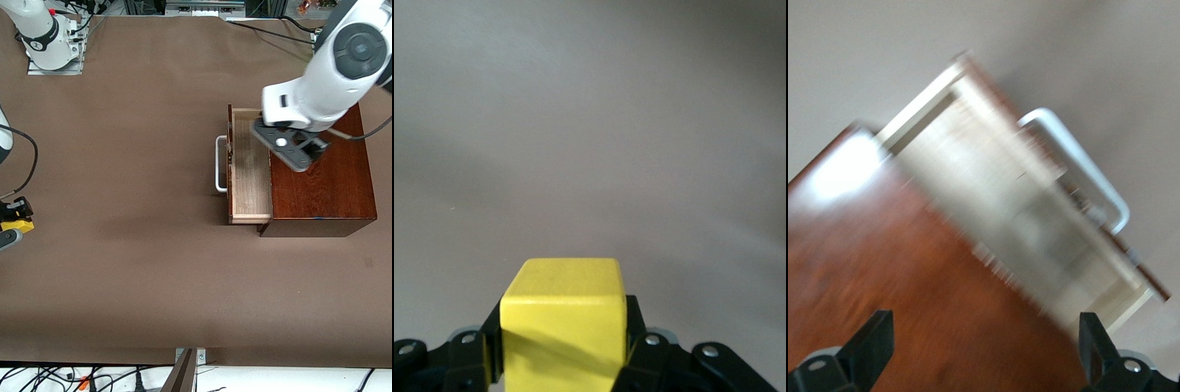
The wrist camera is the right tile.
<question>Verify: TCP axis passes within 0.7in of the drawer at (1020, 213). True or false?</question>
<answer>False.</answer>
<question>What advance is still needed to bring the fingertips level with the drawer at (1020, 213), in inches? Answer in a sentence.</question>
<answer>Projected onto the approach axis, the distance from the fingertips to the drawer at (1020, 213) comes to 7.9in.</answer>
